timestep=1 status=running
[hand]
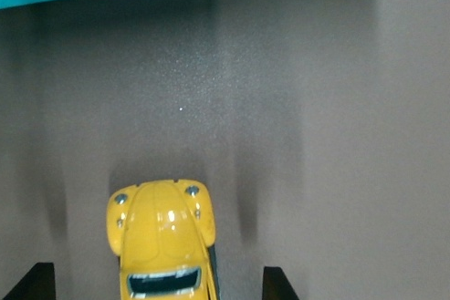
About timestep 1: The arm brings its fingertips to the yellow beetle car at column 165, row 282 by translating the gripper 0 in to the right, 1 in up and 1 in back.
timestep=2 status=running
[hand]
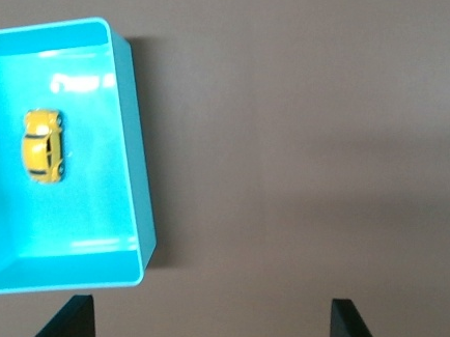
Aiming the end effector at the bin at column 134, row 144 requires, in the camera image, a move up.
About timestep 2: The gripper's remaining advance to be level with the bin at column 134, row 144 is 14 in.
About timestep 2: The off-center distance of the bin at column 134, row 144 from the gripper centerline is 5 in to the left.
